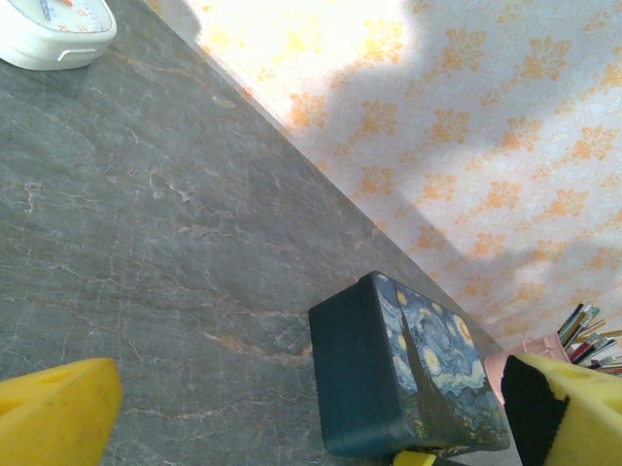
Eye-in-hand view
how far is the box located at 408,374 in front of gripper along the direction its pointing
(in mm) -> It's 134 millimeters.
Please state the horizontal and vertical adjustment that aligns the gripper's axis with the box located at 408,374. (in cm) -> You'd move 7.0 centimeters right and 13.8 centimeters down.
